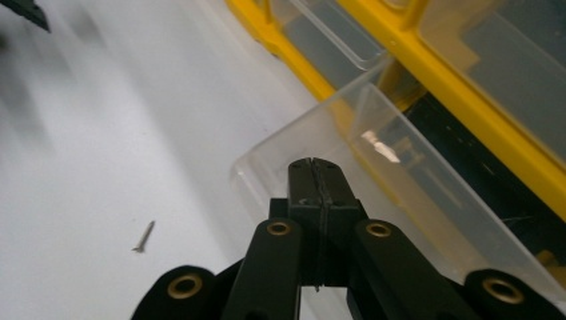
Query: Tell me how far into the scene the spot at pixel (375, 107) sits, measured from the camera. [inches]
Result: Approx. 5.7 inches.
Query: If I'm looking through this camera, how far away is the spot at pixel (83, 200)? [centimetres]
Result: Approx. 23.3 centimetres.
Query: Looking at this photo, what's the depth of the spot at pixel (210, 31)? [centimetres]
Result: Approx. 27.8 centimetres.
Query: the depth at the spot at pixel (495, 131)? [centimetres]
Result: Approx. 10.8 centimetres.
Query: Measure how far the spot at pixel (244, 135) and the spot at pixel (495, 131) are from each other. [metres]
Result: Approx. 0.174 metres.
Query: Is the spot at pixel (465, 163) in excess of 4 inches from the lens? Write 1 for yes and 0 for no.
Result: 1
